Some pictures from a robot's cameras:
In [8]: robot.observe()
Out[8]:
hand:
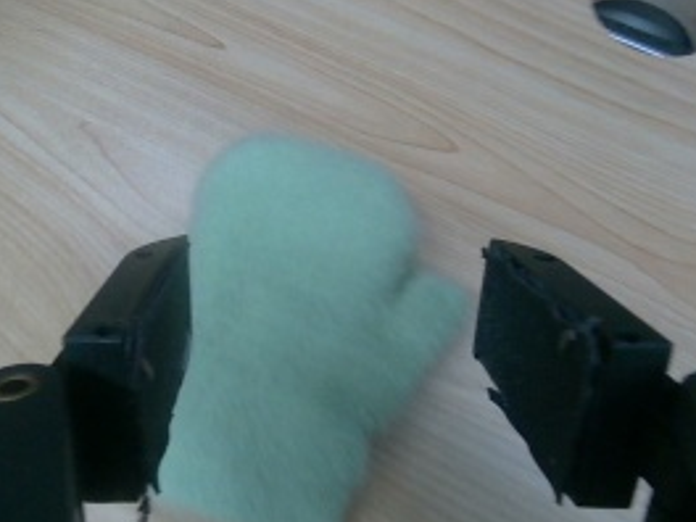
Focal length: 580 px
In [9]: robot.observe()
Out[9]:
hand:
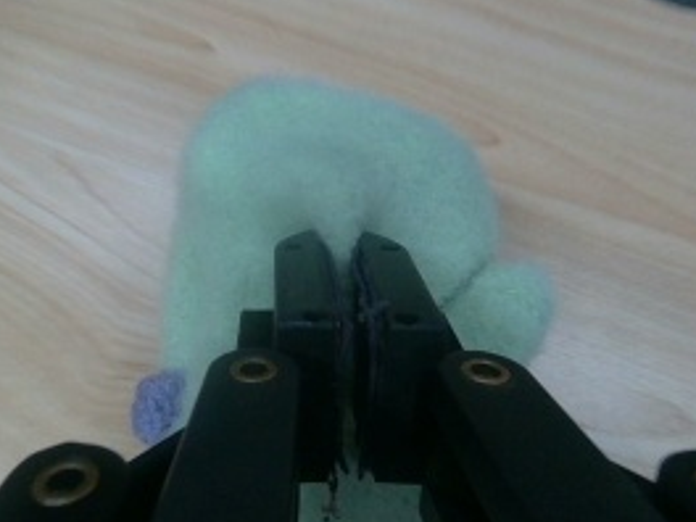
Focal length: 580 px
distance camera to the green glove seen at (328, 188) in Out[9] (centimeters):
9
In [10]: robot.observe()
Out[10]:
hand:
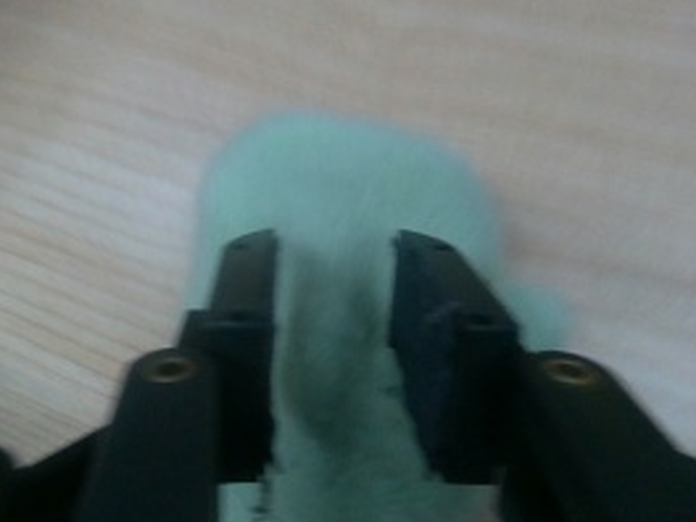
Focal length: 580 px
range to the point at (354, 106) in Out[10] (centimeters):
16
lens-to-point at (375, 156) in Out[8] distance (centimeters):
21
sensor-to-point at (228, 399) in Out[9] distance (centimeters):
6
